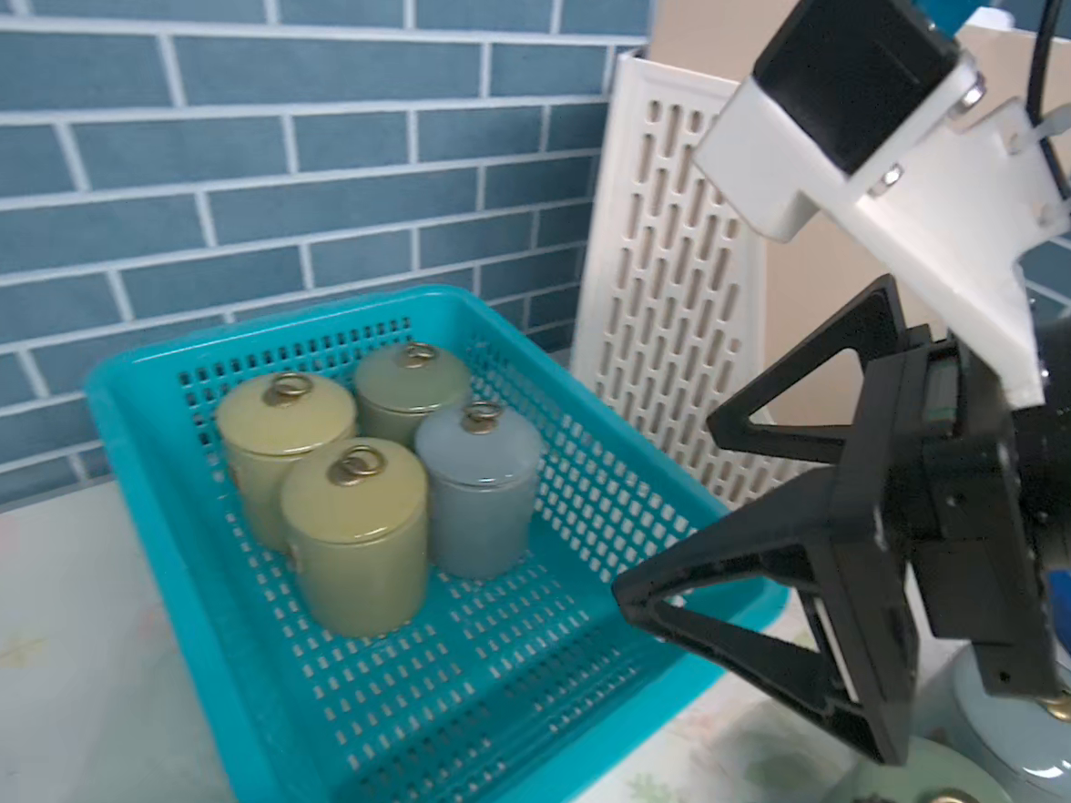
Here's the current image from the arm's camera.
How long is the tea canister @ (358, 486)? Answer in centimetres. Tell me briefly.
11.1 cm end to end.
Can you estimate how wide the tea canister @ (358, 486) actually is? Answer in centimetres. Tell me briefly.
7.2 cm, roughly.
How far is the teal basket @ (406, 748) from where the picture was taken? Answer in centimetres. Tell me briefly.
Roughly 33.4 cm.
